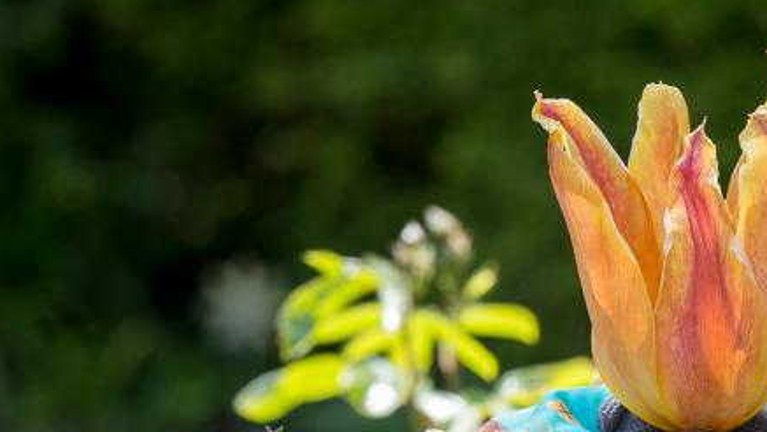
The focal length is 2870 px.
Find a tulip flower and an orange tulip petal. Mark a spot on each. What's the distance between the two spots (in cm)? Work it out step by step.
Tulip flower: pixel (687, 255), depth: about 88.0 cm
Orange tulip petal: pixel (704, 306), depth: about 88.9 cm
Offset in the image plane: about 1.6 cm
Depth offset = 88.9 - 88.0 = 0.9 cm
Distance = sqrt(offset in the image plane^2 + depth offset^2) = sqrt(1.6^2 + 0.9^2) = 1.8 cm
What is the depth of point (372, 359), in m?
1.25
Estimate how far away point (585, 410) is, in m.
1.04
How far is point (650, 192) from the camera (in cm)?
91.2
